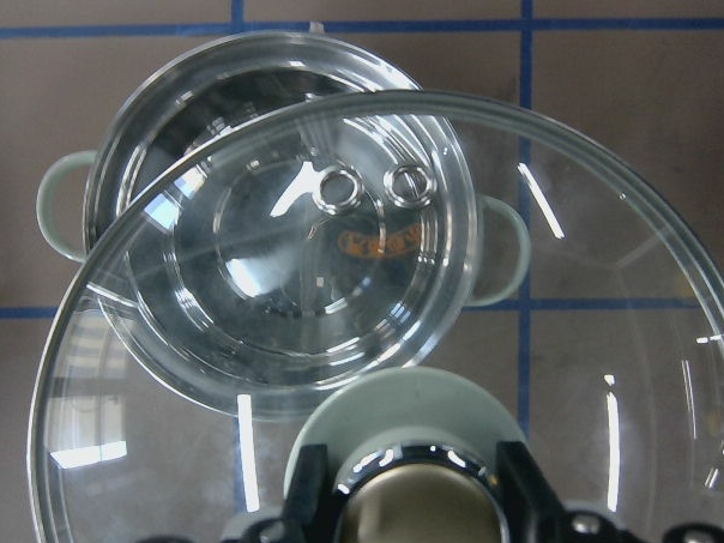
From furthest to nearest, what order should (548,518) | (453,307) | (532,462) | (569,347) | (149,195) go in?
1. (569,347)
2. (453,307)
3. (149,195)
4. (532,462)
5. (548,518)

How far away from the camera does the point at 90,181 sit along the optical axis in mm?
330

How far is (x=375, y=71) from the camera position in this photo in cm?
32.4

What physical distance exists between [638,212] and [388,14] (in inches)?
12.49

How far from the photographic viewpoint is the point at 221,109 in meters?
0.33

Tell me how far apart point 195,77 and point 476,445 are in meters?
0.26

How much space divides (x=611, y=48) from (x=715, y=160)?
12.5 centimetres

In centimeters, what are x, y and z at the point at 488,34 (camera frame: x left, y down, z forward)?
(-10.3, -19.3, 44.6)

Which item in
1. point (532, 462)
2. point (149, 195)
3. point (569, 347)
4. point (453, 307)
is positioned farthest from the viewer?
point (569, 347)

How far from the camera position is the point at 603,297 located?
1.345ft

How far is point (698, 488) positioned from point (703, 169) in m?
0.31

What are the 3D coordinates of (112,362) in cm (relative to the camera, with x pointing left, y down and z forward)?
(10.0, 3.6, 22.4)

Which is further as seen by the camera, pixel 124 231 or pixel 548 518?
pixel 124 231

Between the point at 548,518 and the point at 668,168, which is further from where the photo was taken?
the point at 668,168

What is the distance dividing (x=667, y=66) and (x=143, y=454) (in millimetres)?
469

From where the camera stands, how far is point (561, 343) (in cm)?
44.5

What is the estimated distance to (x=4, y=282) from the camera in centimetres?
46.1

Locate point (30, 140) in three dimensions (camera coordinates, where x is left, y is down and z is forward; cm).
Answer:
(27.1, -10.7, 45.7)

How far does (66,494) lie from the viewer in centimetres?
20.3

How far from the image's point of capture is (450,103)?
20.5 cm

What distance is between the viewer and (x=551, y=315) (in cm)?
44.3

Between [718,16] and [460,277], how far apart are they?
34.8cm

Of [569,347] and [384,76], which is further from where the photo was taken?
[569,347]
